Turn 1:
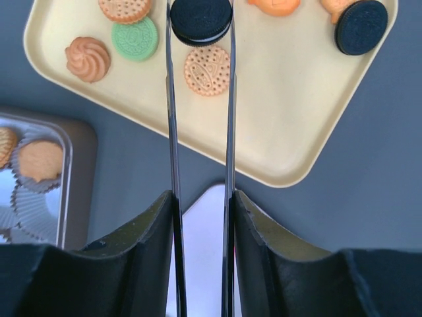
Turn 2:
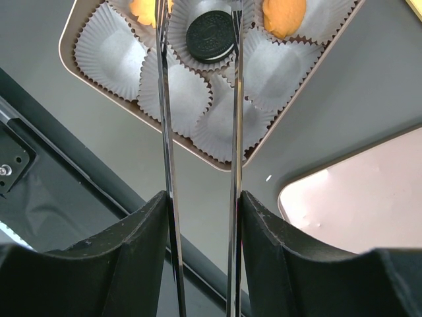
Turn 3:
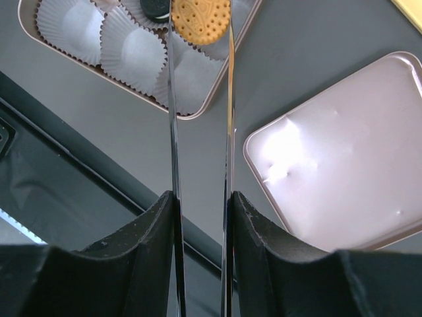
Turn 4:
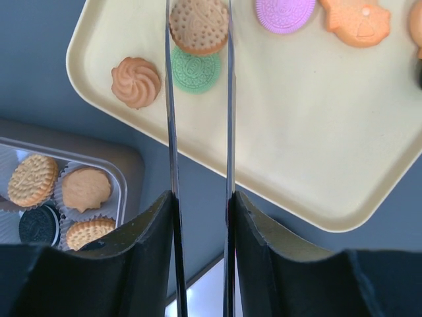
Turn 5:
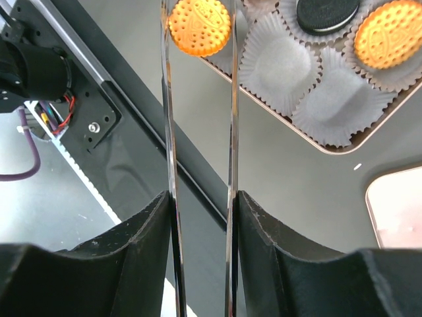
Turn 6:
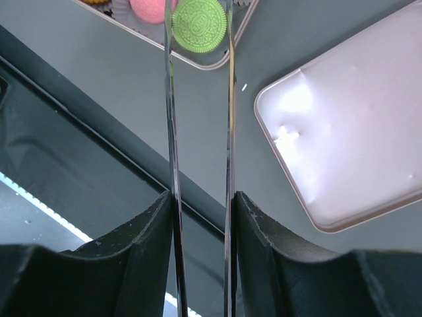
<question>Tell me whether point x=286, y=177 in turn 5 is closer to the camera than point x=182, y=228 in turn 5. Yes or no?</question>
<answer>Yes.</answer>
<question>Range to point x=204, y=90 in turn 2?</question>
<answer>It's roughly 8.9in from the lens.</answer>
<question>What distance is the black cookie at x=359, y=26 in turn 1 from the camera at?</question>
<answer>Its depth is about 9.2in.</answer>
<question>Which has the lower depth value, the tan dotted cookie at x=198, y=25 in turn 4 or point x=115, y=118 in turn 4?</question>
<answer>Looks like the tan dotted cookie at x=198, y=25 in turn 4.</answer>
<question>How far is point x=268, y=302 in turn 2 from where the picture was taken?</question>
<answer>Point x=268, y=302 in turn 2 sits about 3.1in away.</answer>
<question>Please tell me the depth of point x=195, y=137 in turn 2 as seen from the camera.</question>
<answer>Point x=195, y=137 in turn 2 sits about 9.4in away.</answer>
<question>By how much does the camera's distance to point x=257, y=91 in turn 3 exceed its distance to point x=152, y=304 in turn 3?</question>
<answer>7.5in.</answer>
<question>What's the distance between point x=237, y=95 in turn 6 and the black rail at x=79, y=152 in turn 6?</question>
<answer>Roughly 7.7in in a straight line.</answer>
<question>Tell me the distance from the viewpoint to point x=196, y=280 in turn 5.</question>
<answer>It's roughly 13.4in from the lens.</answer>
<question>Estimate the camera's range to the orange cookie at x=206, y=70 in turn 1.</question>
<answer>Estimated at 9.7in.</answer>
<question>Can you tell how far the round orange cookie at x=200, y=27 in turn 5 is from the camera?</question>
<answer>Estimated at 7.7in.</answer>
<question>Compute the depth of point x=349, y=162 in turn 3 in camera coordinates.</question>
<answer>It's roughly 10.8in from the lens.</answer>
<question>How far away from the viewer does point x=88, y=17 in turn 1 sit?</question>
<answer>Looks like 9.7in.</answer>
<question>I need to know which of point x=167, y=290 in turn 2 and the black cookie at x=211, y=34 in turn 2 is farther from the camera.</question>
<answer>Point x=167, y=290 in turn 2, I'd say.</answer>
